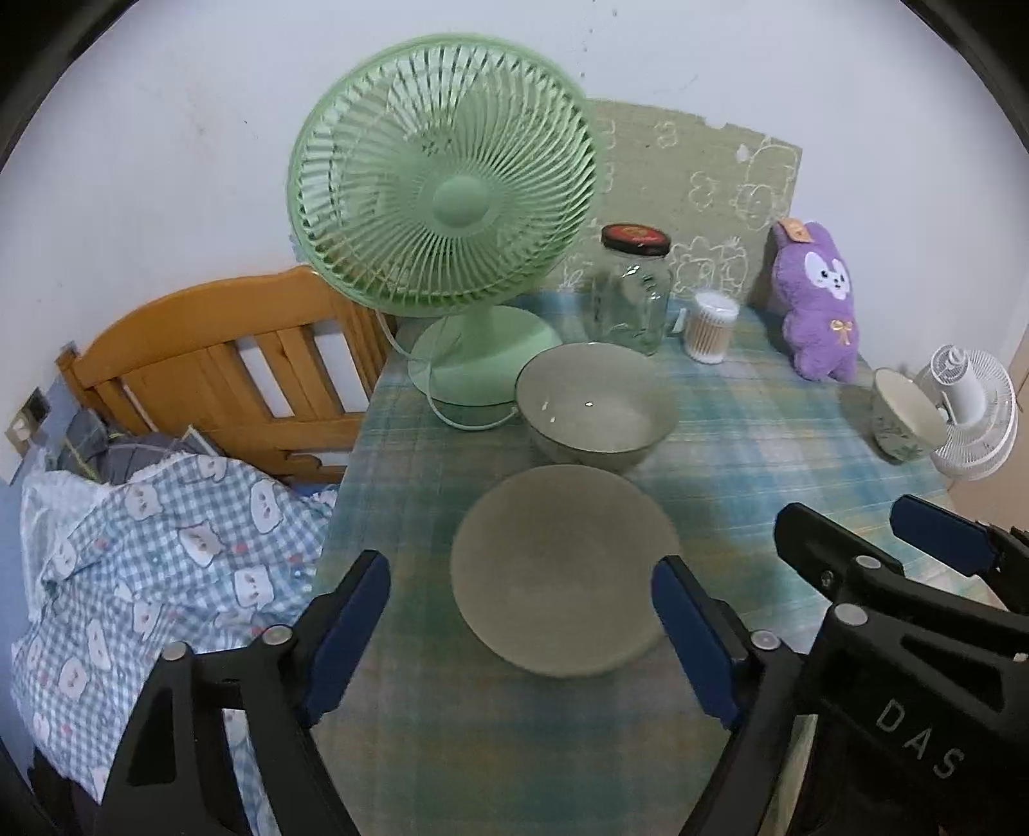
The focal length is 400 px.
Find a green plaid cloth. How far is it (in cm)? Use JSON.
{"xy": [441, 738], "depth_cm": 19.3}
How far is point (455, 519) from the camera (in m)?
0.302
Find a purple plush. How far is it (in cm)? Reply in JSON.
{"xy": [809, 274], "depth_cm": 36.2}
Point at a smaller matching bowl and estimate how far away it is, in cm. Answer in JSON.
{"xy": [595, 404], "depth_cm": 33.5}
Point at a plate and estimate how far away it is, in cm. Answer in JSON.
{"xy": [555, 555], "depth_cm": 22.7}
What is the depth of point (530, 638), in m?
0.182
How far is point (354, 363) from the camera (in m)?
0.544
